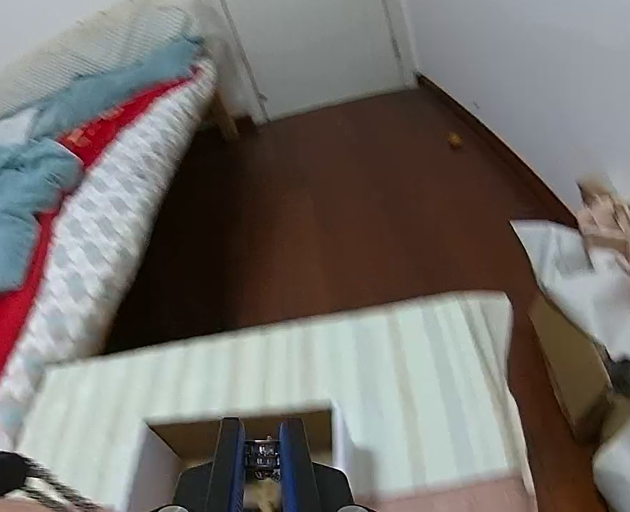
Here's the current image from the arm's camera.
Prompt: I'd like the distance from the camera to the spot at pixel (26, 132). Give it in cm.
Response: 183.2

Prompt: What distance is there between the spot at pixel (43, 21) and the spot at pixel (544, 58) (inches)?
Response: 91.0

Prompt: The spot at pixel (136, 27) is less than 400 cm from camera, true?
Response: Yep.

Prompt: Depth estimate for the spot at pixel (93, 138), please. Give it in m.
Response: 1.312

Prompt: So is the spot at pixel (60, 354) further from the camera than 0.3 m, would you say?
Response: Yep.

